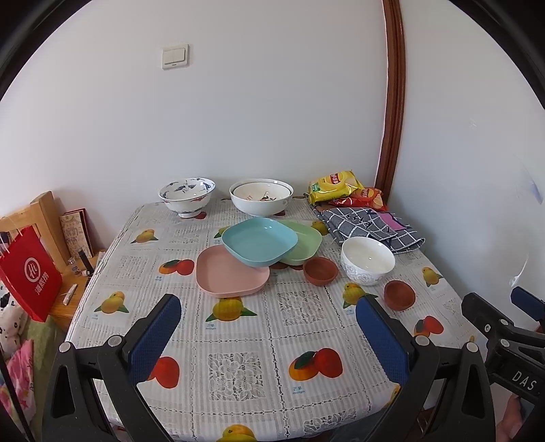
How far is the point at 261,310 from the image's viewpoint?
1.158ft

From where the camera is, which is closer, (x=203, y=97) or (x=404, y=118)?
(x=203, y=97)

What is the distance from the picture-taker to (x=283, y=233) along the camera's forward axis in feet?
1.515

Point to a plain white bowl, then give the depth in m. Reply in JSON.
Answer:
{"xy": [368, 260], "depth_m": 0.434}

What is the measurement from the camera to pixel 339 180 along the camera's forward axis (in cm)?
65.0

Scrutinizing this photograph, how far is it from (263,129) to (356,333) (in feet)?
2.125

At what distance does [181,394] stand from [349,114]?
908 millimetres

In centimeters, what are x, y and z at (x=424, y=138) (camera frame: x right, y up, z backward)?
(55.4, 35.1, -53.1)

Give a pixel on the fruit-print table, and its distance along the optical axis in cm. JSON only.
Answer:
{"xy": [245, 343], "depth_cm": 29.6}

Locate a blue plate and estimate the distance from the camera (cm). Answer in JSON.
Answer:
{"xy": [260, 241], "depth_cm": 46.4}

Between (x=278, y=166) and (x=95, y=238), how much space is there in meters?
0.856

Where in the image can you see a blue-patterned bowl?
(186, 197)

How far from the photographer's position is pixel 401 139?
65.2 cm

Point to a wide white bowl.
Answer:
(261,197)

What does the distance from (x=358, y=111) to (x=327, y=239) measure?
530 millimetres

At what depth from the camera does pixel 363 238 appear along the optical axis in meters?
0.448

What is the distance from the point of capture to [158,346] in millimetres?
76

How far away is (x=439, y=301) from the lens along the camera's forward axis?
347 mm

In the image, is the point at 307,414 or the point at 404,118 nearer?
the point at 307,414

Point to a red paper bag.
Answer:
(31,275)

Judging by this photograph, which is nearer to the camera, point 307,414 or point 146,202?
point 307,414

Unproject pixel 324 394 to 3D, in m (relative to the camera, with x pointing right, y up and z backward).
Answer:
(0.078, -0.222, -0.225)

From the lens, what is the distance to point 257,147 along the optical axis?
67.2cm
